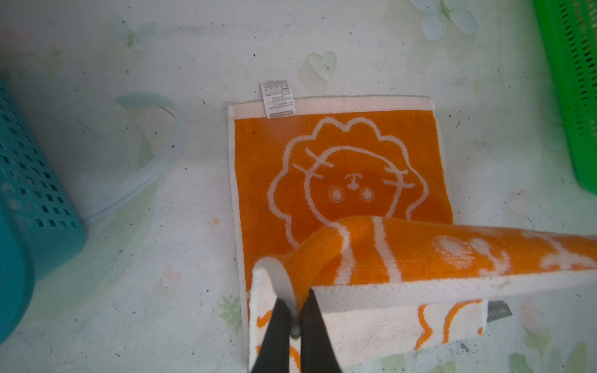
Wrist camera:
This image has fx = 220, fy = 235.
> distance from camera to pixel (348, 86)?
25.2 cm
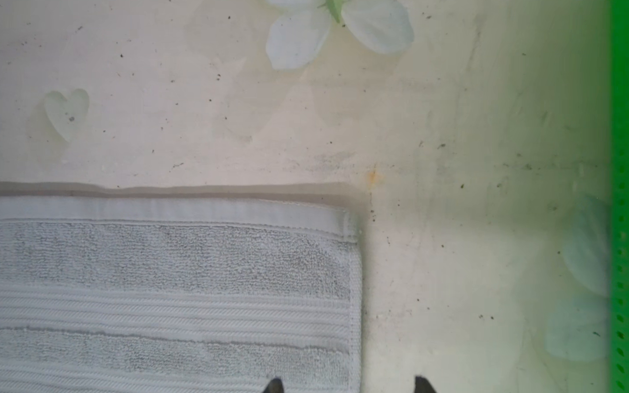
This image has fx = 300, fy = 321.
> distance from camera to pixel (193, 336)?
18.8 cm
